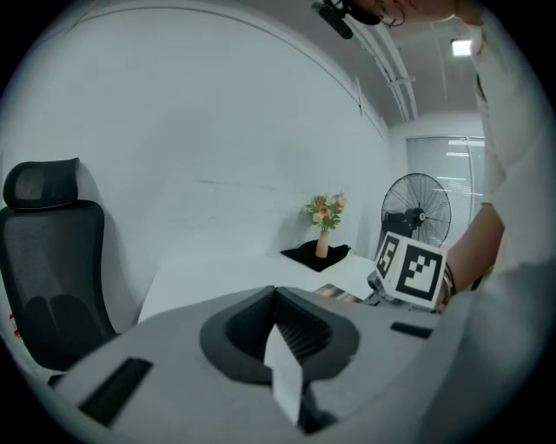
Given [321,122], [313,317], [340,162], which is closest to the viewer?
[313,317]

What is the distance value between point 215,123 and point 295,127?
0.407 m

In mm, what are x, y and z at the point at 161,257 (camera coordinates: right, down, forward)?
(-415, 124, 364)

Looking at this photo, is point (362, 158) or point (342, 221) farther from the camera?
point (362, 158)

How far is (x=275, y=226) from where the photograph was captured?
0.619 meters

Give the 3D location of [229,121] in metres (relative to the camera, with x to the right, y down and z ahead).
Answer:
(-0.191, -0.395, 0.423)

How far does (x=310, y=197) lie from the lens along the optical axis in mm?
721

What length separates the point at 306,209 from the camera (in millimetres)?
715

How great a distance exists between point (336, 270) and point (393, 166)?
8.986 ft

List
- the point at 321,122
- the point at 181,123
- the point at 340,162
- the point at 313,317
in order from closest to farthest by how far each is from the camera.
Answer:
the point at 313,317, the point at 181,123, the point at 321,122, the point at 340,162

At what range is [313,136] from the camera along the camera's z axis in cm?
67.3

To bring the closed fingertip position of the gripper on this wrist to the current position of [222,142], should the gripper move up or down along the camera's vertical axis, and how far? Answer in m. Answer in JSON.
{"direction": "up", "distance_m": 0.353}

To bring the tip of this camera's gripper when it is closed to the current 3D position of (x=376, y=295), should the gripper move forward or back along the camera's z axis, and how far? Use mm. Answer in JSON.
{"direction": "forward", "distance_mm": 50}

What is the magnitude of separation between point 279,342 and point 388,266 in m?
0.220

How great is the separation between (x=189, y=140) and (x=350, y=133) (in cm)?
117.7

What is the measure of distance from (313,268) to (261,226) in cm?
28.0

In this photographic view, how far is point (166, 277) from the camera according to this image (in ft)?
1.055

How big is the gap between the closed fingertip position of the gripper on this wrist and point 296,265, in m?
0.442

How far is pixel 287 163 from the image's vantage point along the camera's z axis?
0.601 meters

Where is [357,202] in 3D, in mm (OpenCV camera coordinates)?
(722, -180, 1089)

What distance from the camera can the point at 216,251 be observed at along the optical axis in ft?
1.578

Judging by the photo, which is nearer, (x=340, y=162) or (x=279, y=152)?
(x=279, y=152)

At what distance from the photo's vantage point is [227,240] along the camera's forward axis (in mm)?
499

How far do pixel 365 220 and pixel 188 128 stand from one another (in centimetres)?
158.1

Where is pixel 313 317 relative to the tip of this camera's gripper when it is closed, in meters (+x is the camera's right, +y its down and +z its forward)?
(0.011, 0.000, -0.047)

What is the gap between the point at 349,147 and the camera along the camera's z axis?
914 mm
